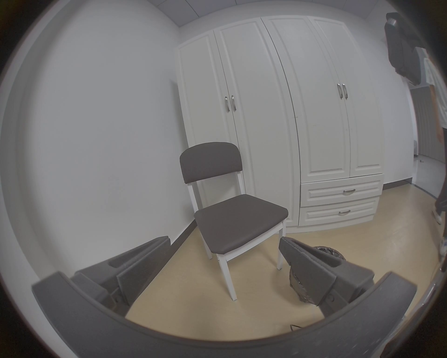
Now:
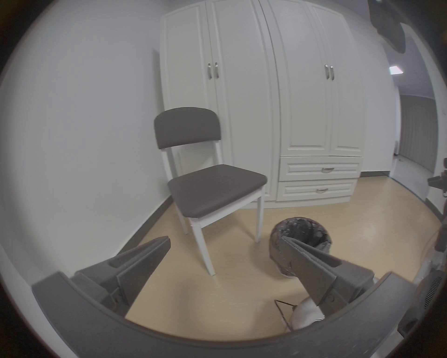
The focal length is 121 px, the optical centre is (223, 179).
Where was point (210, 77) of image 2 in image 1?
[228, 110]
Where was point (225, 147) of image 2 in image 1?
[247, 176]
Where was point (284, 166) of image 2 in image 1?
[305, 192]
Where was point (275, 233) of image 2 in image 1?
hidden
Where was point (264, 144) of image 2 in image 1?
[285, 172]
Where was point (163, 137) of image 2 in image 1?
[188, 173]
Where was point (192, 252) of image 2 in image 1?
[215, 277]
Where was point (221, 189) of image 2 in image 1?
[244, 225]
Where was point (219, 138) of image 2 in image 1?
[241, 169]
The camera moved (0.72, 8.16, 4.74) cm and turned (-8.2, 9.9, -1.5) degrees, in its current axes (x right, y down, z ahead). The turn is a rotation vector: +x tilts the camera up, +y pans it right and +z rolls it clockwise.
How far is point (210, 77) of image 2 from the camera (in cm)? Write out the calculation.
Match in image 1: (228, 110)
Lens distortion: too large to triangulate
Estimated depth ~ 63.6 cm
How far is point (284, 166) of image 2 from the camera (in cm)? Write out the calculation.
Match in image 1: (305, 192)
Lens distortion: too large to triangulate
Estimated depth ~ 79.5 cm
